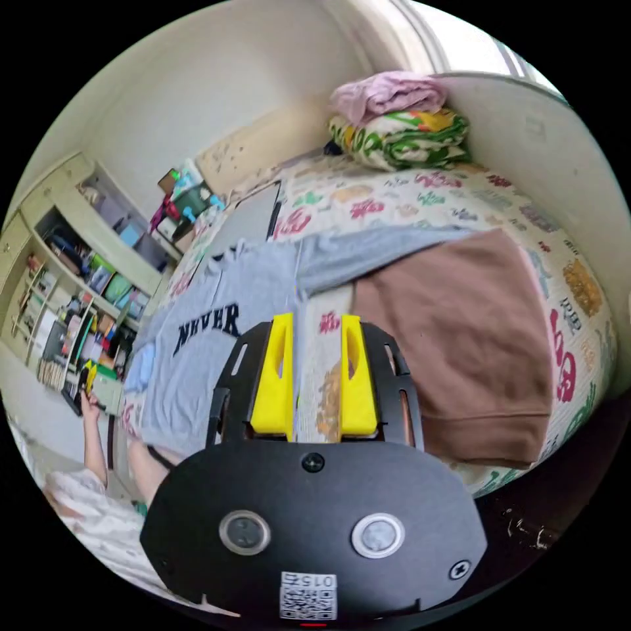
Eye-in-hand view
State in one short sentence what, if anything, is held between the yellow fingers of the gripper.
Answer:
The gripper isn't holding anything; its yellow fingers are open with a gap between them.
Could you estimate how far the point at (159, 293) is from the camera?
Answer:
229.9 cm
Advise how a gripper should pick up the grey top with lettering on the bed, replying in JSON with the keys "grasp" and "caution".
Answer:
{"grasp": "pinch a fold of the fabric near a shoulder or sleeve and lift slowly", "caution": "avoid catching the bed covering or the brown garment beside it"}
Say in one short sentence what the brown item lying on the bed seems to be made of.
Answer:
It seems to be made of soft fabric.
